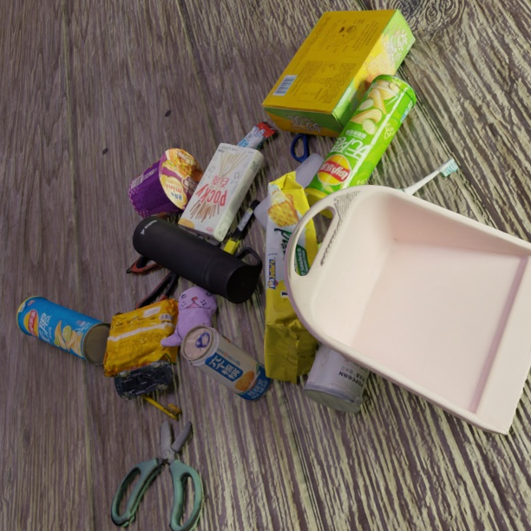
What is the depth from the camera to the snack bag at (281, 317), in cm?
103.8
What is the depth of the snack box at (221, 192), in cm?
128.0
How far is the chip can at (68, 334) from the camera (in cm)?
132.7
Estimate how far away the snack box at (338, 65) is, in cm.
124.7
